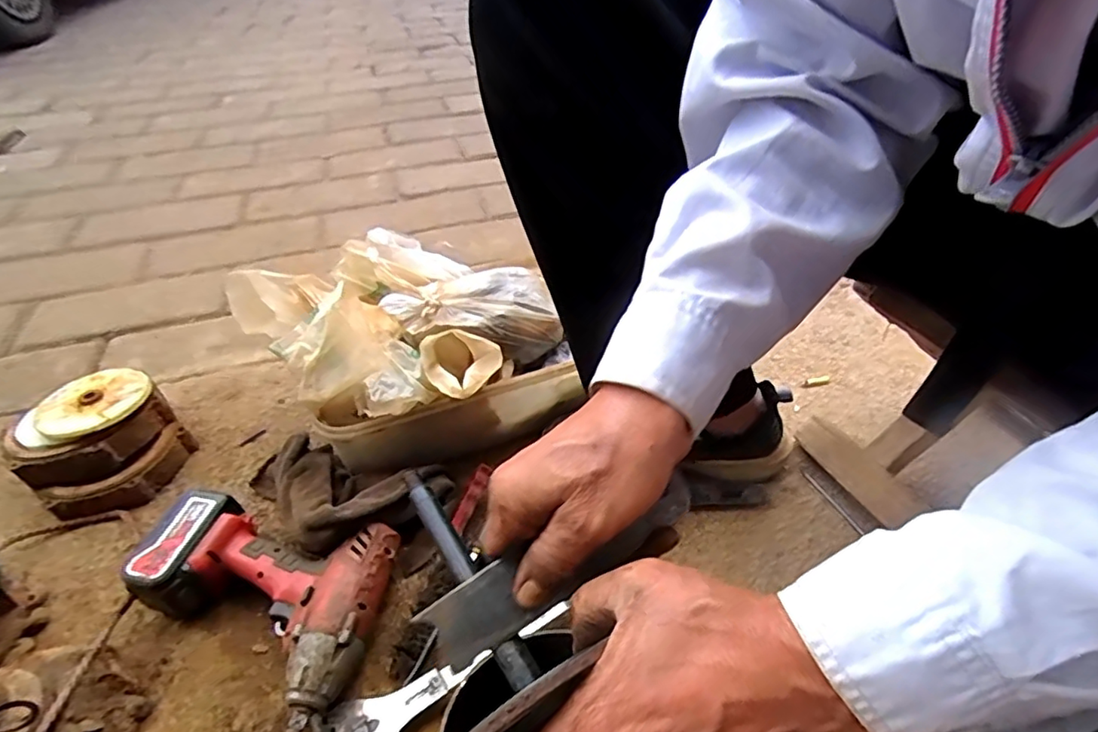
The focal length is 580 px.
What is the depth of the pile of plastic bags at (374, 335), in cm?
63.0
